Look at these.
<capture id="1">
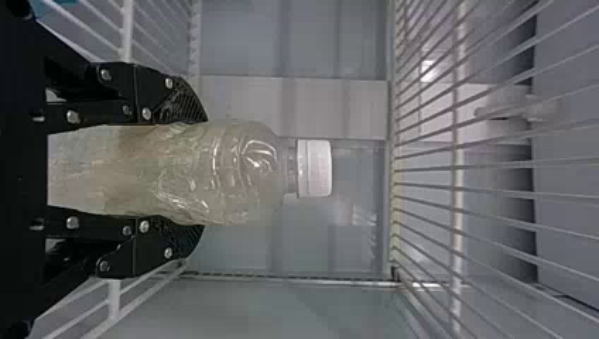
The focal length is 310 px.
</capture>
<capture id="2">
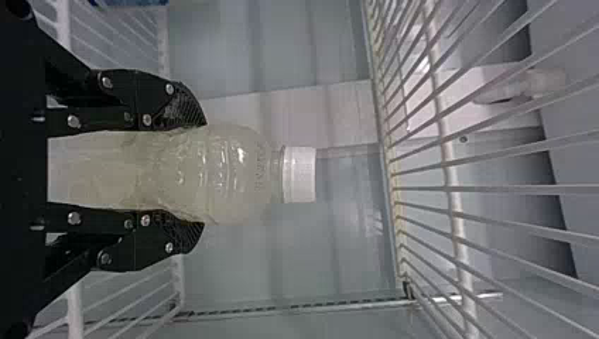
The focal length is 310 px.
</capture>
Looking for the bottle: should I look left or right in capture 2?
left
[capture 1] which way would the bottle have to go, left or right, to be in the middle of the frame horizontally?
right
